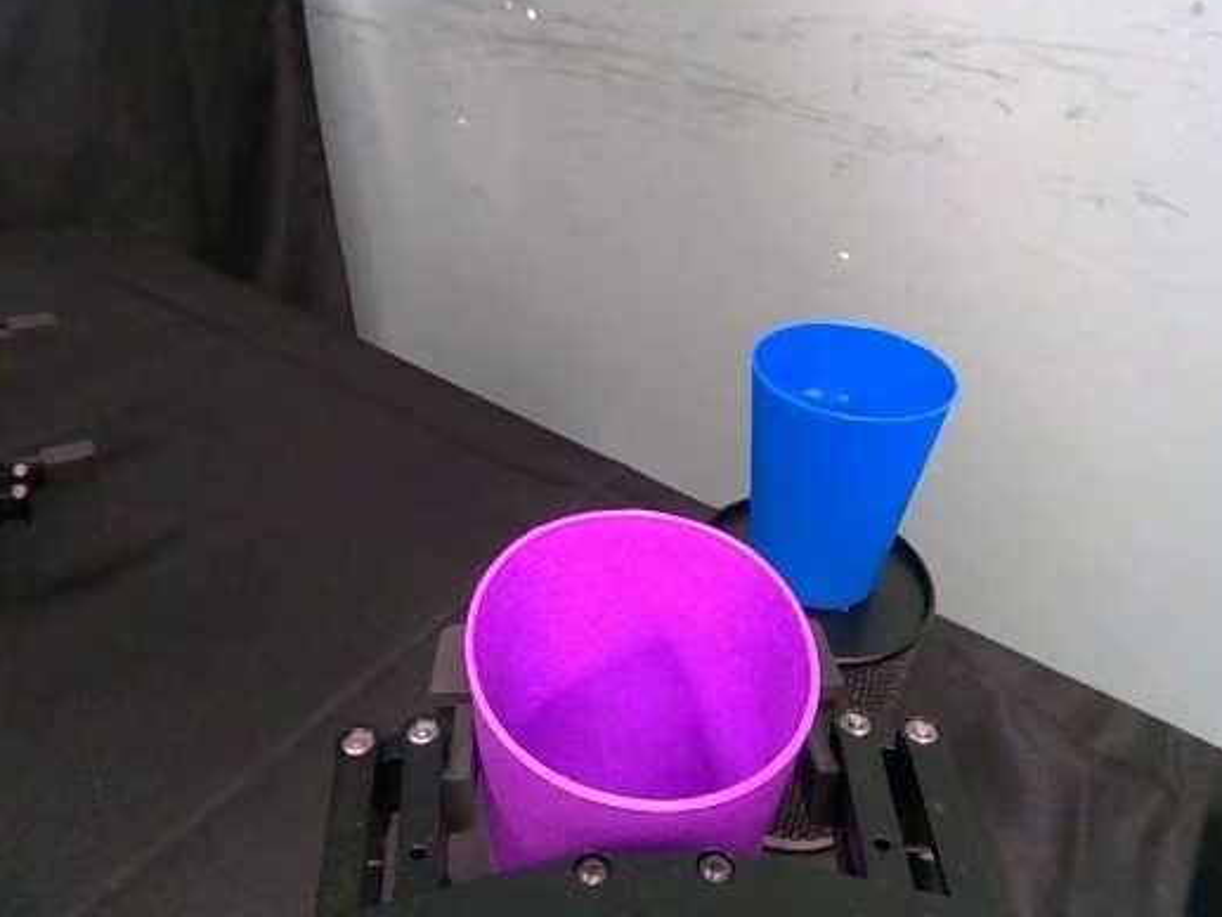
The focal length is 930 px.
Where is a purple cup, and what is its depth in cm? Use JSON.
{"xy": [641, 655], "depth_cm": 16.9}
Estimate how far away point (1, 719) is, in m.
0.370
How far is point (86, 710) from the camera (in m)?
0.375
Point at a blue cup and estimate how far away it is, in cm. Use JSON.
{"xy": [814, 521], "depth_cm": 29.2}
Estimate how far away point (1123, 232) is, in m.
0.602
